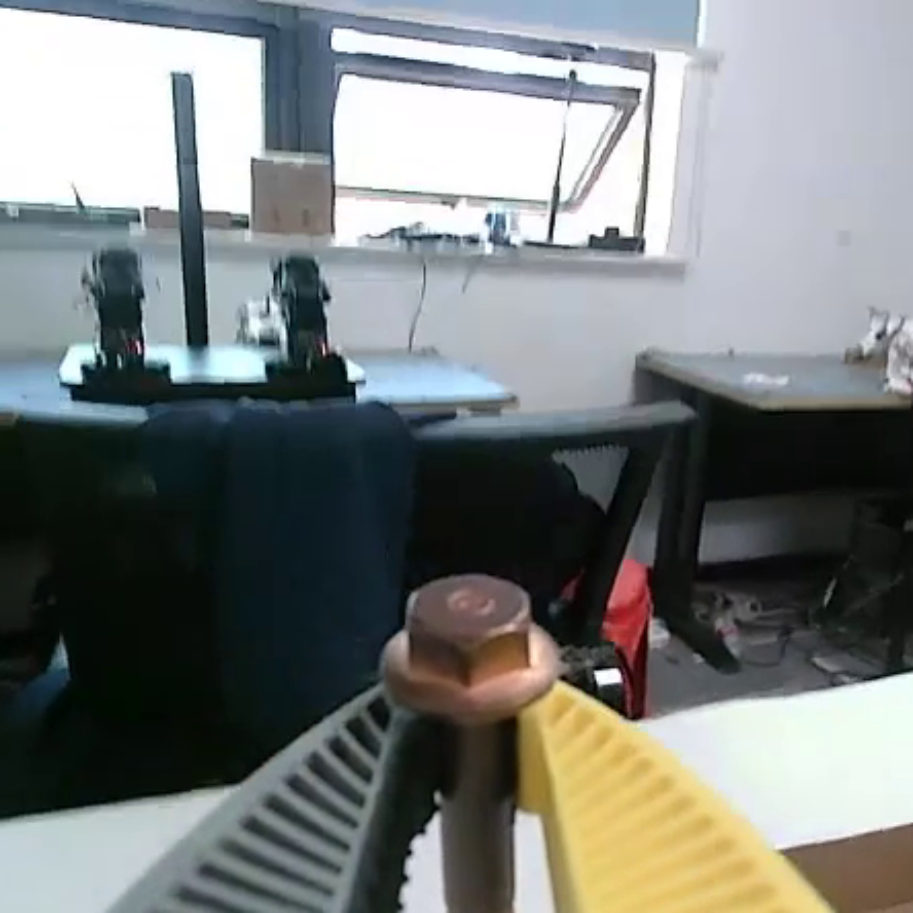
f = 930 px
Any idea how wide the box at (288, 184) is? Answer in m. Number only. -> 0.18
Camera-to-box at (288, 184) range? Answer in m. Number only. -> 2.22
